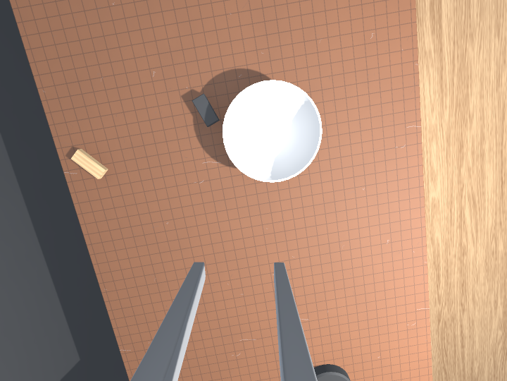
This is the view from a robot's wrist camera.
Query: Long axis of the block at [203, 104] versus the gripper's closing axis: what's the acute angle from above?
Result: 61°
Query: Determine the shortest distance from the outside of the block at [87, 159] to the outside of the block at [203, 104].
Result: 7 inches
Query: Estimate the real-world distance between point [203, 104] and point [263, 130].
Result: 4 inches
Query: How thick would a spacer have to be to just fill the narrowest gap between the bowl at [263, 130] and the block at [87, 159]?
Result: 7 inches
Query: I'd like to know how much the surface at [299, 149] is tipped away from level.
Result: 44°
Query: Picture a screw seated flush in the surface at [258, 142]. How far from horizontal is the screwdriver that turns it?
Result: 90°
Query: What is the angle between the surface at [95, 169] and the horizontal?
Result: 0°
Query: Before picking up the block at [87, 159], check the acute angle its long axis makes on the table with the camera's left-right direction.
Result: 40°
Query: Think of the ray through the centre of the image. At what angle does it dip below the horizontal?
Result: 78°
